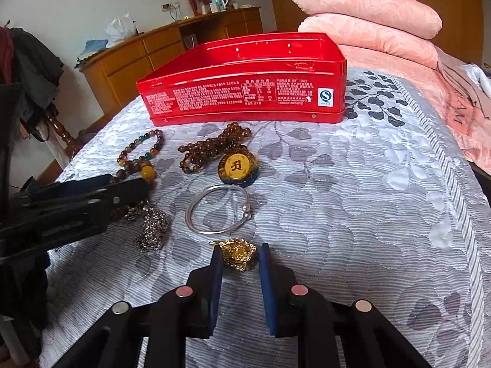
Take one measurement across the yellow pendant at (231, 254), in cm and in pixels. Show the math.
Real size ~ 1.8 cm
Edge pixels: (227, 265), (239, 238)
Apparent size = sqrt((239 - 227)**2 + (265 - 238)**2) = 30 px
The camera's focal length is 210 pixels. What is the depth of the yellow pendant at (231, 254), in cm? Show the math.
Depth = focal length * real size / apparent size = 210 * 1.8 / 30 = 12.6 cm
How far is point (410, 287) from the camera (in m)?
0.087
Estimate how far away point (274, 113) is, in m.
0.210
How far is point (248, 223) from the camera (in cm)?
14.3
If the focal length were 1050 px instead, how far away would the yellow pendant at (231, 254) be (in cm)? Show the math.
Depth = focal length * real size / apparent size = 1050 * 1.8 / 30 = 63.0 cm
